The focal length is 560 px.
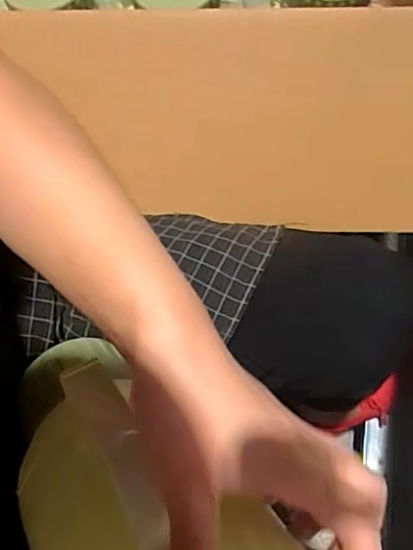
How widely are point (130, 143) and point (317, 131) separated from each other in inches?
8.20

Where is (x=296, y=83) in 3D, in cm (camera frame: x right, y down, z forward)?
(8.9, -18.7, 53.5)

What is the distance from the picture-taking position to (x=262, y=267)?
0.433 meters

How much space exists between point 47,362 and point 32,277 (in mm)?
67

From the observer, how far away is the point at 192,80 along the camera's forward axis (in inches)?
22.14

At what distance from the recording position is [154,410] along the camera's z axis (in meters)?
0.257

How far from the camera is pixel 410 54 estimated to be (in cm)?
48.8

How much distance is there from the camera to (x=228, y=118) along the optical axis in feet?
1.905

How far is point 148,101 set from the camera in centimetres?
58.6

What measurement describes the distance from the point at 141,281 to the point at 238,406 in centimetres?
7.8

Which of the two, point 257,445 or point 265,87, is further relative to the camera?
point 265,87

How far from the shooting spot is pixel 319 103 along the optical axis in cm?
54.2

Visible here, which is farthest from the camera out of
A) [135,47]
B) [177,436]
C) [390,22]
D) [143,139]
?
[143,139]

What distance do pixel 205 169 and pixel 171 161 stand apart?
41 mm

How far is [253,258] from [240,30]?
0.225 meters

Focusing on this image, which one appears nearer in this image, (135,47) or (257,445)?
(257,445)

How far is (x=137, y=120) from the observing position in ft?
1.987

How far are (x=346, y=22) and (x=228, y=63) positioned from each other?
116mm

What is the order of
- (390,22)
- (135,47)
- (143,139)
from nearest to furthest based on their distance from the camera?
(390,22) < (135,47) < (143,139)

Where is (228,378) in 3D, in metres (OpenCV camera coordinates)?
(0.011, 0.048, 0.266)

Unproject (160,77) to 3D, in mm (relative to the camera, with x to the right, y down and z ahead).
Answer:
(-45, -202, 565)

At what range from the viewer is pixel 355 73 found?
0.511 m

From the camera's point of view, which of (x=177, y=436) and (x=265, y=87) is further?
(x=265, y=87)
